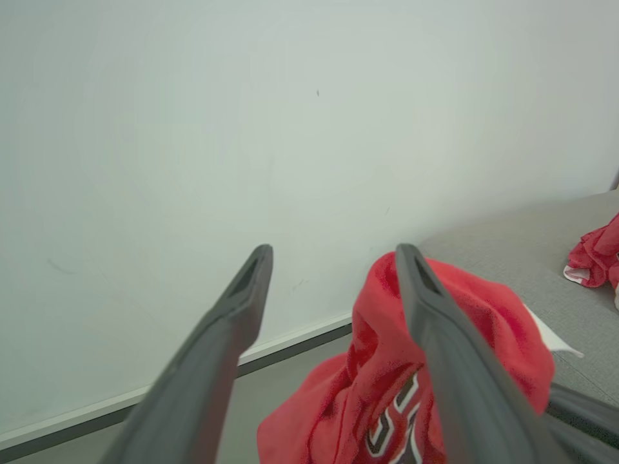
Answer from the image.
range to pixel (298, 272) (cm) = 64.7
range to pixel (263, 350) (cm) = 69.1
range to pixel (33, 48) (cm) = 33.4
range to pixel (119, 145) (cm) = 41.3
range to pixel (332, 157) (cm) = 55.9
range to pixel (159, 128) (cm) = 42.3
